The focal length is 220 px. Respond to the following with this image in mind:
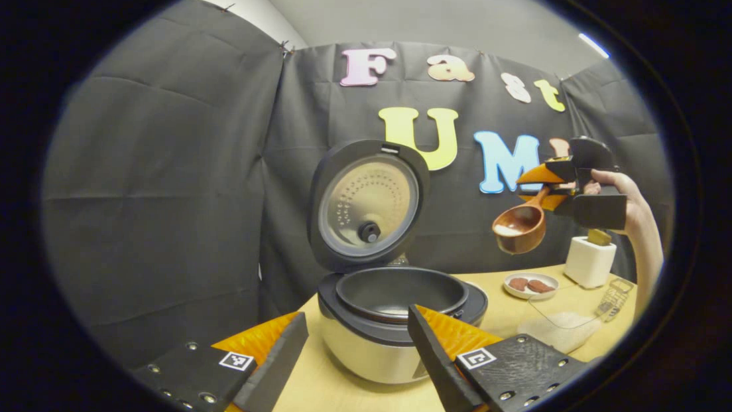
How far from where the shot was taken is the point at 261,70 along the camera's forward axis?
2.563 ft

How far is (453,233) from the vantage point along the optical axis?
0.821 m

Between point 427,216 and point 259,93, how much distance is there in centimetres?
101.5

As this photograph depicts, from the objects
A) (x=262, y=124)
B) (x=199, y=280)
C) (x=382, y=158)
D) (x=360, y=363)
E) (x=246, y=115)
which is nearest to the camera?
(x=360, y=363)

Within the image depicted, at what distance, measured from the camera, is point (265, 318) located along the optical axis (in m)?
0.772

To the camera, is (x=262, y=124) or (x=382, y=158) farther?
(x=262, y=124)

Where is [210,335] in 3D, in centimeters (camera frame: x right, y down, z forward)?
(-54.2, 51.8, 45.2)

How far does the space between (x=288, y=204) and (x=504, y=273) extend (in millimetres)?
998

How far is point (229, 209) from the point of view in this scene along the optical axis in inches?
26.11

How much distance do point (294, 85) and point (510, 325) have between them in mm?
1374

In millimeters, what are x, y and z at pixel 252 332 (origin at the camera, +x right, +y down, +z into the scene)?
(-66, 85, 91)

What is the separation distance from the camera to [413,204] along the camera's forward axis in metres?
0.445

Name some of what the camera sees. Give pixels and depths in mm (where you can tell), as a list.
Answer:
- spoon [520, 226]
- open cooker [396, 304]: 425 mm

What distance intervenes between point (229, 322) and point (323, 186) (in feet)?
2.380

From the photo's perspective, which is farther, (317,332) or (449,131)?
(449,131)

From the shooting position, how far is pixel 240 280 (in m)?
0.659

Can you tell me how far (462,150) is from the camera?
82.5 cm

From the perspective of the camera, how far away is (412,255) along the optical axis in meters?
0.834
